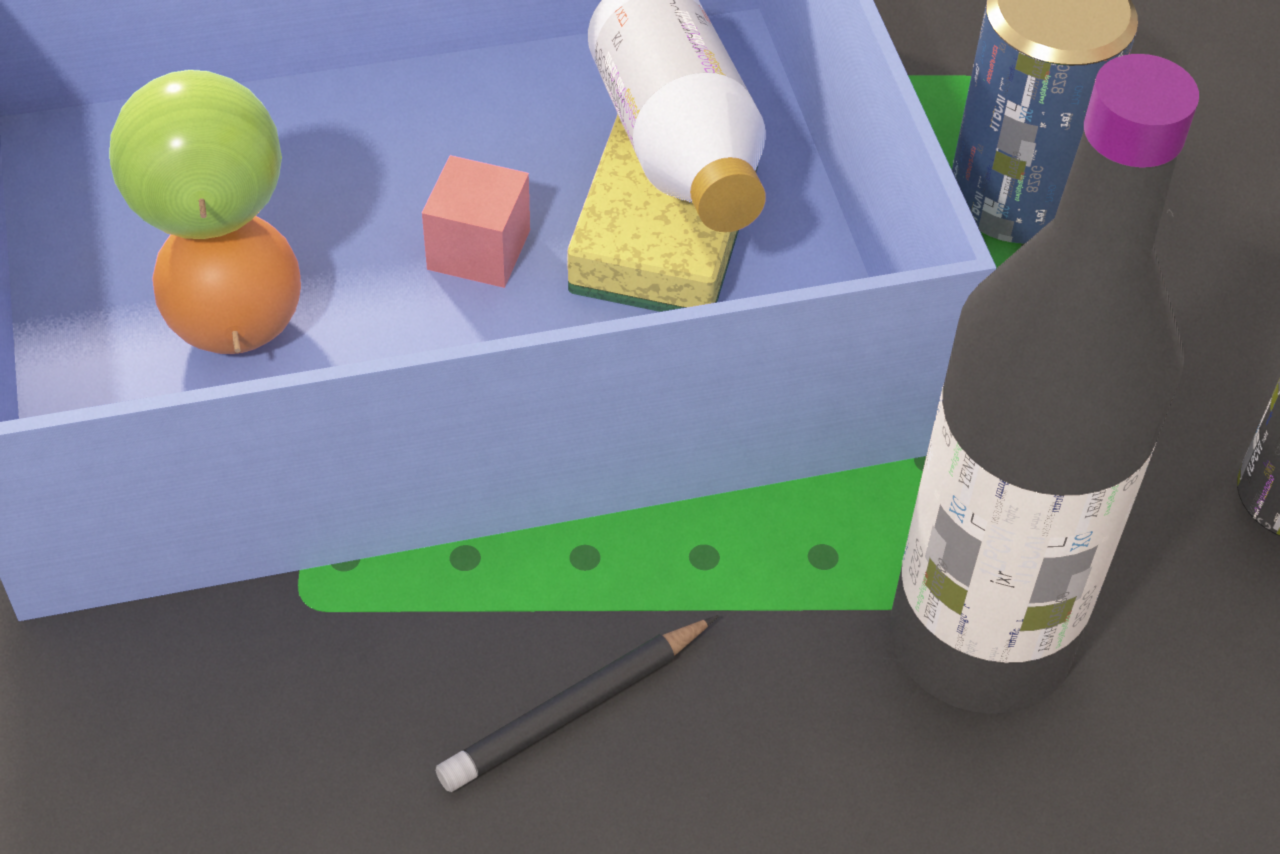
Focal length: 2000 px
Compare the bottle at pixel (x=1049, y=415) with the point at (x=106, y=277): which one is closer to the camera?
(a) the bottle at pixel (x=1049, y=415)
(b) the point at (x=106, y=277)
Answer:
(a)
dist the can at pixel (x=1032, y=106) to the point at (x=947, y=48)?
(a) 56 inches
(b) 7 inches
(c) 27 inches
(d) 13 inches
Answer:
(b)
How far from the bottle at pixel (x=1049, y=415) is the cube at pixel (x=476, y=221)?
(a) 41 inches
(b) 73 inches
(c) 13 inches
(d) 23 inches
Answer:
(c)
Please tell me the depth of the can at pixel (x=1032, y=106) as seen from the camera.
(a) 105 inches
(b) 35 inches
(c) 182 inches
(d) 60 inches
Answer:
(b)
